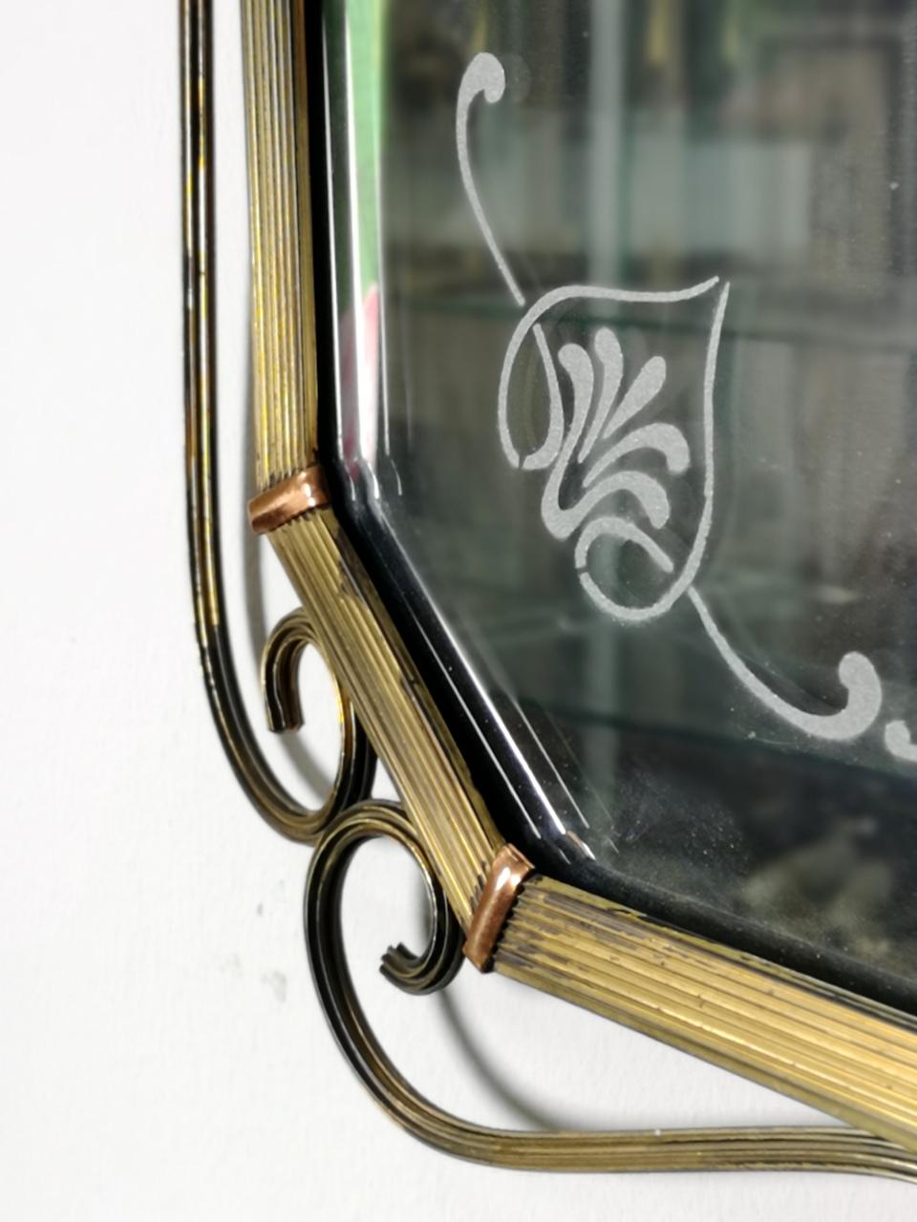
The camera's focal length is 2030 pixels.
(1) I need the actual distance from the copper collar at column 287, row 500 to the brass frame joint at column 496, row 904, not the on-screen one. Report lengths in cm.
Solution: 9.1
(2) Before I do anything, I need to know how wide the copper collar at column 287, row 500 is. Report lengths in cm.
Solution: 0.7
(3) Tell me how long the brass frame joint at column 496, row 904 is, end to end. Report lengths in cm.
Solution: 2.1
